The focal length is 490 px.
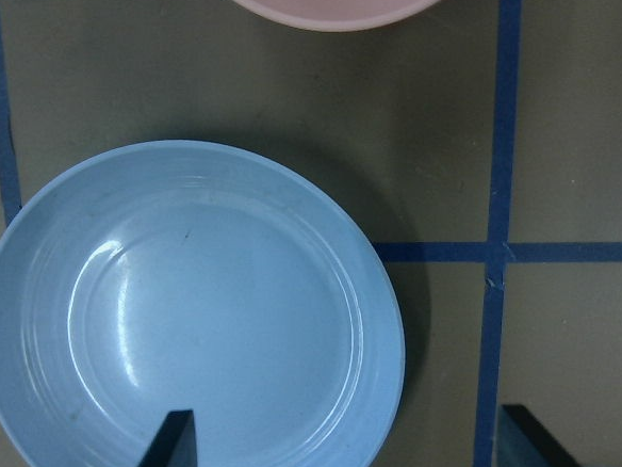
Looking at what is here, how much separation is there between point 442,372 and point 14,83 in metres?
0.254

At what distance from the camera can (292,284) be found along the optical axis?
0.244 meters

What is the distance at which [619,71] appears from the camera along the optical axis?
0.224 metres

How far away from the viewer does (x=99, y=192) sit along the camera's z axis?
23.0 centimetres

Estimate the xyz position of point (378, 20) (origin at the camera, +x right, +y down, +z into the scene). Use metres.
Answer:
(0.023, -0.074, 0.171)

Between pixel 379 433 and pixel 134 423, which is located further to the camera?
pixel 134 423

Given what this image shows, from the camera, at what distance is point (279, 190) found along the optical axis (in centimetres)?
22.7

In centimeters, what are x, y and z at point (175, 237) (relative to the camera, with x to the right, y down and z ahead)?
(-6.7, 0.2, 24.2)

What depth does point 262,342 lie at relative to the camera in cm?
25.0

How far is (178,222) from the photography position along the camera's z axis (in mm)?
240

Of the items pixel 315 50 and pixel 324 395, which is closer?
pixel 315 50

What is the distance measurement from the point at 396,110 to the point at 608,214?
11.4 cm

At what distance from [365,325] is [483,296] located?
0.060 metres

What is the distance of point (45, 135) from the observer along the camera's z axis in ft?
0.781

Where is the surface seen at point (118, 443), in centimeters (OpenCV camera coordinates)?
(-10.2, 11.1, 26.1)

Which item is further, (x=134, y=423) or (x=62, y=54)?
(x=134, y=423)

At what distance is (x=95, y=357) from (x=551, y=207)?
0.240 m

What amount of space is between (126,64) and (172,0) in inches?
1.42

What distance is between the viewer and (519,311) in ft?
0.805

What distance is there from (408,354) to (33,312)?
0.621 ft

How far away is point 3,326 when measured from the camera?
0.239m
